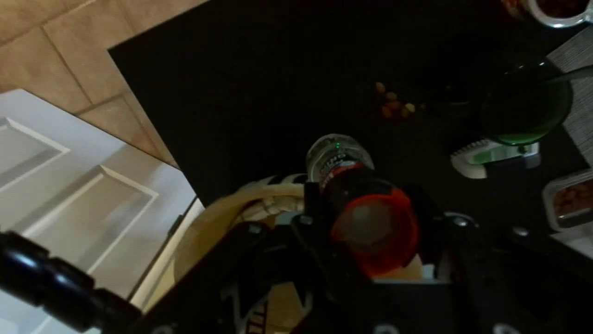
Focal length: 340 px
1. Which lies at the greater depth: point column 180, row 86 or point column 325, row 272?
point column 180, row 86
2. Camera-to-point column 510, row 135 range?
roughly 36.6 cm
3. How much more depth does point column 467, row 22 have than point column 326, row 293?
roughly 32.3 cm
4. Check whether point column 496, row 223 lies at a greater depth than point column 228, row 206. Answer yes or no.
yes
